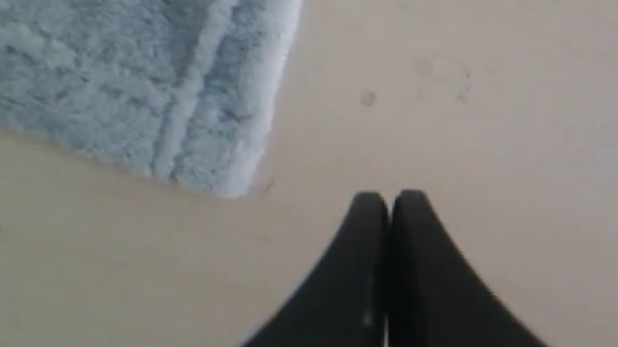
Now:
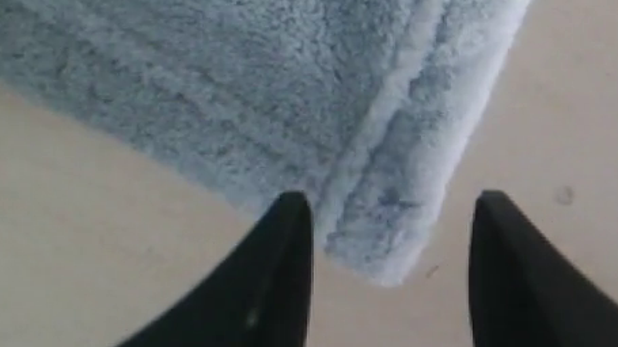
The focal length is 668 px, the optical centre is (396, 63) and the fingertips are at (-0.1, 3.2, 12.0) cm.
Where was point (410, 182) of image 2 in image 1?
[244, 97]
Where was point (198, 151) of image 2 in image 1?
[36, 97]
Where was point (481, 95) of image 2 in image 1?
[292, 14]
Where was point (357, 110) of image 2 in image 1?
[187, 41]
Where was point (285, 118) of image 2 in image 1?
[120, 58]
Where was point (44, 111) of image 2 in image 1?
out of view
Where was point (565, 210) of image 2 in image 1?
[370, 110]
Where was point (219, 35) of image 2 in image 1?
out of view
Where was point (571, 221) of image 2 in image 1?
[375, 117]
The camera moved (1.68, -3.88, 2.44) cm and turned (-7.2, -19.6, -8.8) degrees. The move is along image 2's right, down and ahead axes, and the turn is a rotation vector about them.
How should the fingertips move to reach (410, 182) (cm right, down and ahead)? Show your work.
In image 1: (244, 97)
Lens distortion: small
With the camera's turn undone = (244, 97) rotated by (7.2, 19.6, 8.8) degrees = (478, 7)
Parallax in y = 7 − 182 = -175 px
Pixels from centre = 7 − 63 = -56 px
Depth = (focal length × move down − pixels from centre × move ahead) / parallax = (668 × (-3.88) − (-56) × 2.44) / (-175) = (-2591.84 − (-136.64)) / (-175) = -2455.2 / (-175) = 14.0 cm
Right of the camera = (x − centre x) × depth / focal length = (410 − 396) × 14.0 / 668 = 0.3 cm
Down from the camera = (y − centre y) × depth / focal length = (182 − 63) × 14.0 / 668 = 2.5 cm
Offset = (right, down, depth) − fingertips = (0.3, 2.5, 14.0) − (-0.1, 3.2, 12.0) = (0.4, -0.7, 2.0) cm
If I closed now, would that point be between the fingertips? no
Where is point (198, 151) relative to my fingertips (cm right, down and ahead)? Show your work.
In image 1: (36, 97)
Lens distortion: small
With the camera's turn undone = (36, 97) rotated by (7.2, 19.6, 8.8) degrees = (297, -20)
Parallax in y = -20 − 151 = -171 px
Pixels from centre = -20 − 63 = -83 px
Depth = (focal length × move down − pixels from centre × move ahead) / parallax = (668 × (-3.88) − (-83) × 2.44) / (-171) = (-2591.84 − (-202.52)) / (-171) = -2389.32 / (-171) = 14.0 cm
Right of the camera = (x − centre x) × depth / focal length = (198 − 396) × 14.0 / 668 = -4.1 cm
Down from the camera = (y − centre y) × depth / focal length = (151 − 63) × 14.0 / 668 = 1.8 cm
Offset = (right, down, depth) − fingertips = (-4.1, 1.8, 14.0) − (-0.1, 3.2, 12.0) = (-4.0, -1.4, 2.0) cm
If I closed now, would that point be between the fingertips? no
